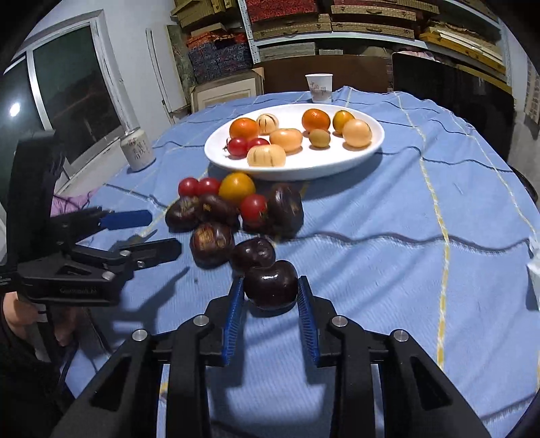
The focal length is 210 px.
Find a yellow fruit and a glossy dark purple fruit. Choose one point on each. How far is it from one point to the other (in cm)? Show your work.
Yellow fruit: pixel (342, 116), depth: about 26.3 cm
Glossy dark purple fruit: pixel (270, 288), depth: about 11.3 cm
Gap across the image: about 22.7 cm
Depth gap = 26.3 - 11.3 = 15.0 cm
Distance = sqrt(gap across the image^2 + depth gap^2) = sqrt(22.7^2 + 15.0^2) = 27.2 cm
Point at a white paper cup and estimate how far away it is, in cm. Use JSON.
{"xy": [319, 83], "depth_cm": 42.5}
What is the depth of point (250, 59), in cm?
115.7
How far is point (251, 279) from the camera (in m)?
0.12
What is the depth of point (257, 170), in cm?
19.5
